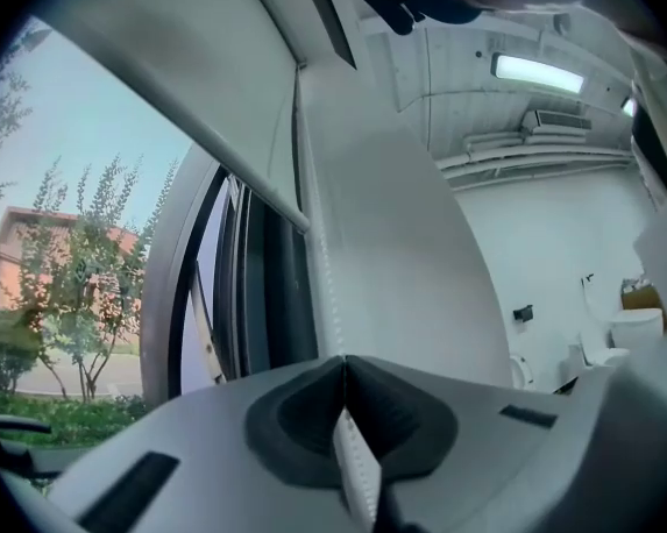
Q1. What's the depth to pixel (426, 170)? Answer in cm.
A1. 22.3 cm.

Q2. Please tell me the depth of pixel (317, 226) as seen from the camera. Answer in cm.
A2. 26.7 cm.

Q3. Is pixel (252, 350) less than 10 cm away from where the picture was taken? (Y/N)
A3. N.

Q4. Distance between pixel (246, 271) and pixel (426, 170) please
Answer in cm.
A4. 27.9 cm.

